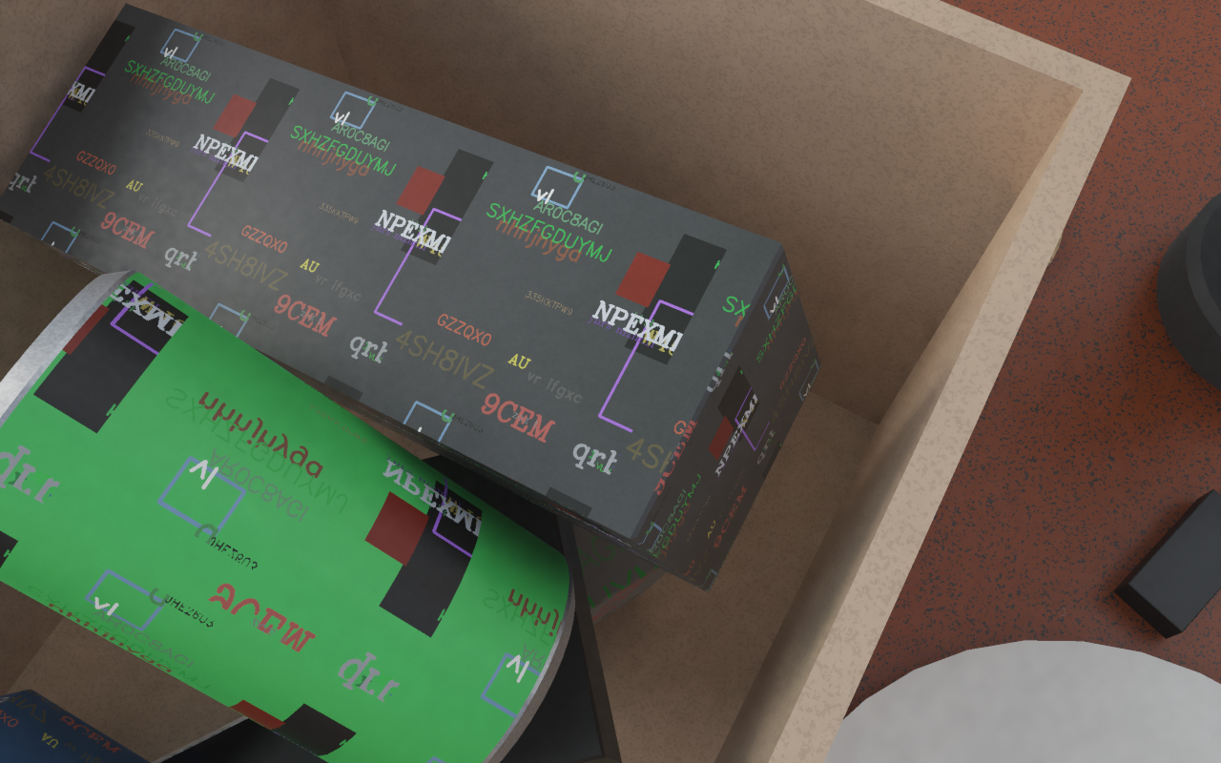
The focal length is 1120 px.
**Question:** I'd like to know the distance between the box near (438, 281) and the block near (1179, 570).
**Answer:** 32.4 cm

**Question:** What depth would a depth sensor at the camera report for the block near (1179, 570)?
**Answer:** 42.4 cm

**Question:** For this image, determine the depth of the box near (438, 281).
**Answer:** 24.6 cm

